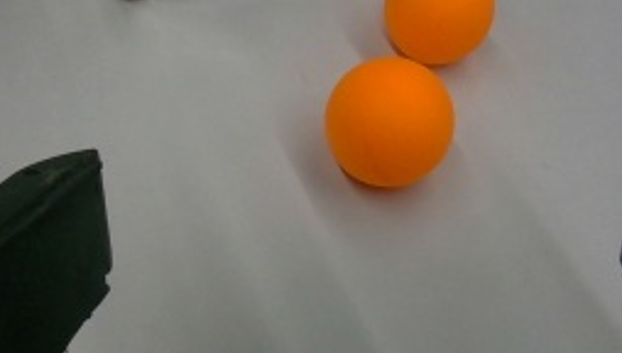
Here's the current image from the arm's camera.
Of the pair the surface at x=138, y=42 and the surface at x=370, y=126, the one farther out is the surface at x=138, y=42.
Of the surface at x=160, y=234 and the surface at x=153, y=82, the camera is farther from the surface at x=153, y=82.
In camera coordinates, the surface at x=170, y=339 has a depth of 148mm.
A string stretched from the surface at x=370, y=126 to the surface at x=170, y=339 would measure 80mm.
